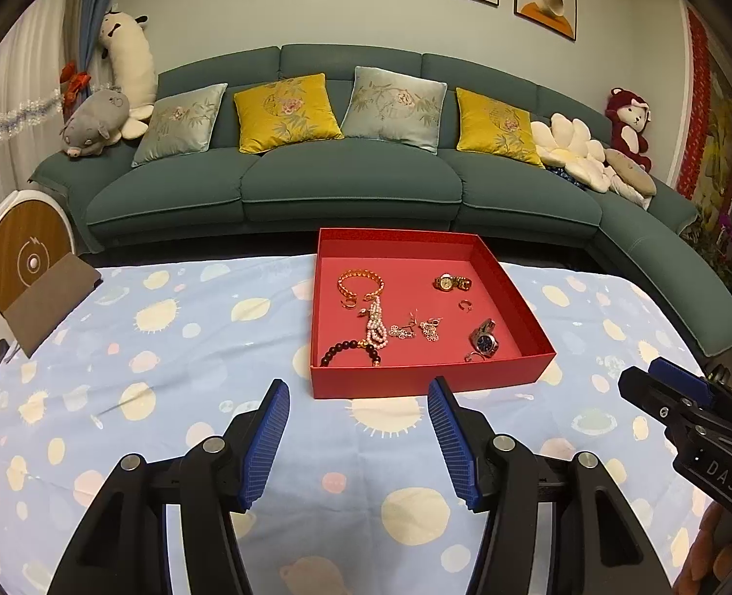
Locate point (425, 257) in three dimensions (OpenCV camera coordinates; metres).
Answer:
(0.090, -0.061, 0.451)

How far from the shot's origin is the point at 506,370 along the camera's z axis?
0.848ft

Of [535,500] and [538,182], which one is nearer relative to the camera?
[535,500]

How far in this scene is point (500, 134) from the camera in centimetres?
109.9

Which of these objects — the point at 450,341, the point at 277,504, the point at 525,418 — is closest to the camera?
the point at 277,504

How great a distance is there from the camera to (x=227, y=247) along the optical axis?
3.865ft

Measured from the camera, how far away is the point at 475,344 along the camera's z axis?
32.2cm

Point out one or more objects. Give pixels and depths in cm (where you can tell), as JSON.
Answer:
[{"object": "red tray", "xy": [407, 380], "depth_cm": 25.0}, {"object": "brown board", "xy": [52, 300]}, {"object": "cloth", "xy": [164, 373], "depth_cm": 26.0}]

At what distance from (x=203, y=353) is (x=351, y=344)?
16.2cm

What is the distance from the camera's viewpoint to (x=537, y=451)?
0.22 m

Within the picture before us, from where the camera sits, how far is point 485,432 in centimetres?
7.9

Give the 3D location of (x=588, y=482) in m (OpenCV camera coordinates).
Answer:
(0.058, 0.047, 0.051)

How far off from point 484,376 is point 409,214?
741 mm

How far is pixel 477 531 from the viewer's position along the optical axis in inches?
6.67

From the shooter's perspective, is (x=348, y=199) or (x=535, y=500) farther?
(x=348, y=199)

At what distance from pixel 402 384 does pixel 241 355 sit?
16.7 centimetres

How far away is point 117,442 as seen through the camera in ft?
0.62

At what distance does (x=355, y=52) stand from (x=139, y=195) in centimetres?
116.0
